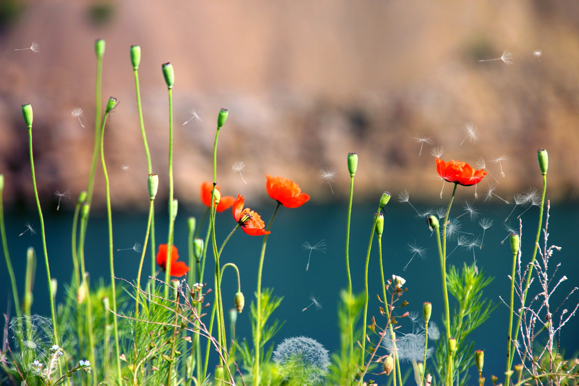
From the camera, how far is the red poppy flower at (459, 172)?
0.557m
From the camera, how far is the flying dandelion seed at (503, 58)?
0.608m
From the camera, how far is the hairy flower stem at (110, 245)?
0.604m
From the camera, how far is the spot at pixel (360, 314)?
0.567m
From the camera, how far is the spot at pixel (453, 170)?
0.559m
